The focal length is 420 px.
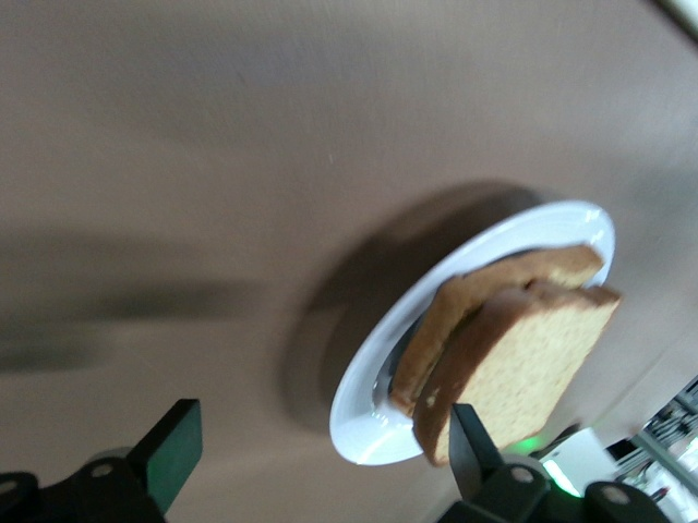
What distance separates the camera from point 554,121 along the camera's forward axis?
22.6cm

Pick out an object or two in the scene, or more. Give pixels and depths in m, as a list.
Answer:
- plate (371,404): 0.255 m

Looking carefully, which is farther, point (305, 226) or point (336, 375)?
point (336, 375)

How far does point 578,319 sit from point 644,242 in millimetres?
221

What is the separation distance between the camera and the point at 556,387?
27.5cm

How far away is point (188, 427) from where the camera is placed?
140 millimetres

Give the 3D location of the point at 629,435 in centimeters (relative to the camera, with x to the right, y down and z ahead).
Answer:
(79.4, 48.5, 119.9)

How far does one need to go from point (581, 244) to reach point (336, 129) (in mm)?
171

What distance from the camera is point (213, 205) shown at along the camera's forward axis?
0.521ft

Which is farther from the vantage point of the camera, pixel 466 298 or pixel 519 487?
pixel 466 298

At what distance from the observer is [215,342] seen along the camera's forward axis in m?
0.201

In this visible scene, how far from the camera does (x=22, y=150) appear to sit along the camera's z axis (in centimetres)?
12.1

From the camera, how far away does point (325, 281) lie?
0.213 m

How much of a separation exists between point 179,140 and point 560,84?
185 mm

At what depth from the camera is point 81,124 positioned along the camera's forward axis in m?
0.124

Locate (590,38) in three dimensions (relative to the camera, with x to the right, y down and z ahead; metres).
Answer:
(0.115, -0.110, 0.203)

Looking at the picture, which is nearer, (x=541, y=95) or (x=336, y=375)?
(x=541, y=95)

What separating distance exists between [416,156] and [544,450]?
0.712 m
